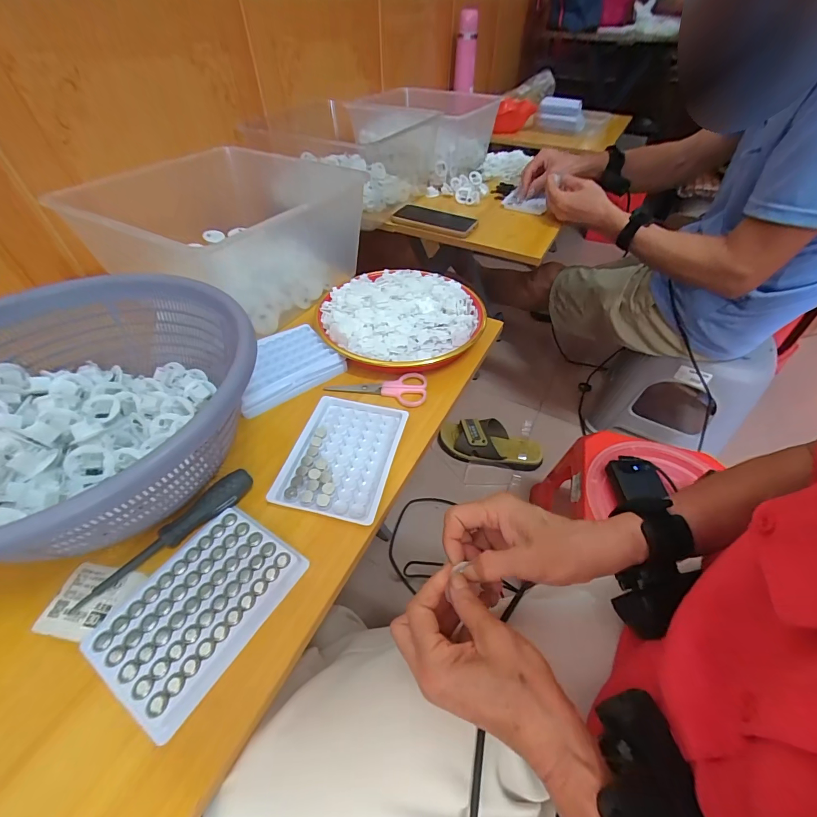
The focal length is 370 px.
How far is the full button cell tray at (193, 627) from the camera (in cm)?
27.1
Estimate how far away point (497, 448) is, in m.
0.923
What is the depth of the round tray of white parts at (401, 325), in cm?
49.4
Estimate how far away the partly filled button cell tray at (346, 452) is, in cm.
36.0
